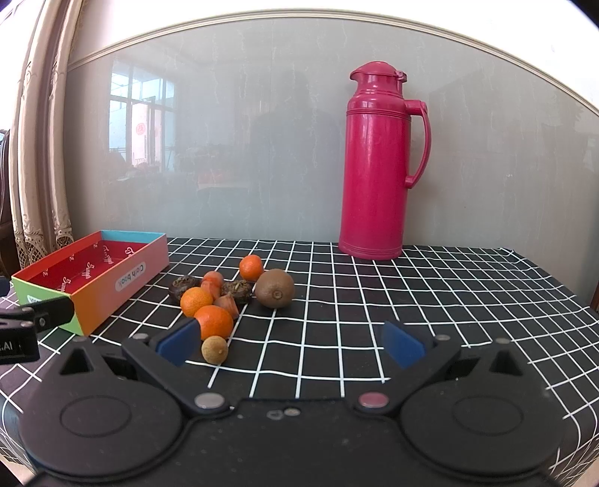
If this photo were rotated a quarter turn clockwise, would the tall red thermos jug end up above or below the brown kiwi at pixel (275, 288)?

below

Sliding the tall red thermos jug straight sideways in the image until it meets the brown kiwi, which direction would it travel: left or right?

left

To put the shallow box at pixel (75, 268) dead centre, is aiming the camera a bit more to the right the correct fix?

no

